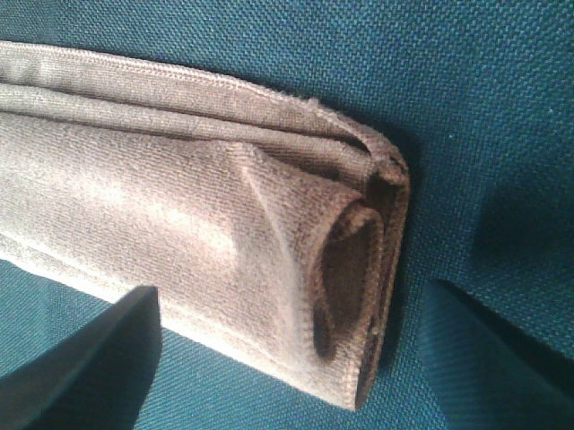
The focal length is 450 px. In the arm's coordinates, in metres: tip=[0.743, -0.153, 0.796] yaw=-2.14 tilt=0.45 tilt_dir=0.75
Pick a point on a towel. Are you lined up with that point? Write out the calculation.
Towel: at (224, 192)
Going straight down, the gripper lands at: (297, 304)
Offset right in the image ≈ -0.029 m
Offset up in the image ≈ 0.027 m
Image right, in the arm's axes = (cos(yaw), sin(yaw)) = (cos(-2.14), sin(-2.14)) = (-0.539, -0.842)
Image up, in the arm's axes = (-sin(yaw), cos(yaw)) = (0.842, -0.539)
Move = offset right × image right + offset up × image up = -0.029 × (-0.539, -0.842) + 0.027 × (0.842, -0.539) = (0.038, 0.010) m
New position = tip + move = (0.743, -0.153) + (0.038, 0.010) = (0.781, -0.143) m
Distance to move = √(0.038² + 0.010²) = 0.039 m
Lined up (within 0.02 m)? 0.039 ≥ 0.02, so no
